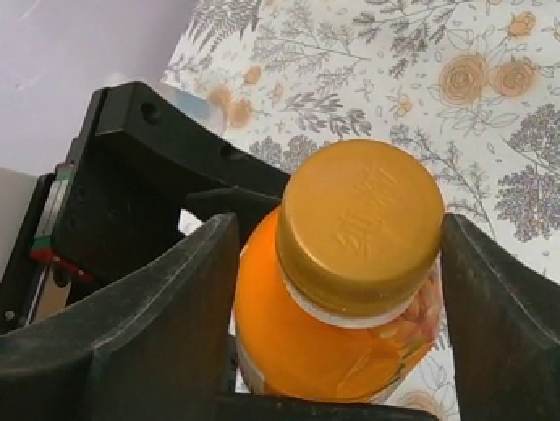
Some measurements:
Find the distance between the point at 455,17 and the camera.
(A) 7.8 inches
(B) 18.1 inches
(C) 11.8 inches

B

Between the point at 180,395 and the point at 245,138, what's the distance?
(A) 20.0 inches
(B) 30.3 inches

A

distance from the point at 59,140 to the point at 382,374?
(A) 13.8 inches
(B) 43.5 inches
(C) 24.5 inches

C

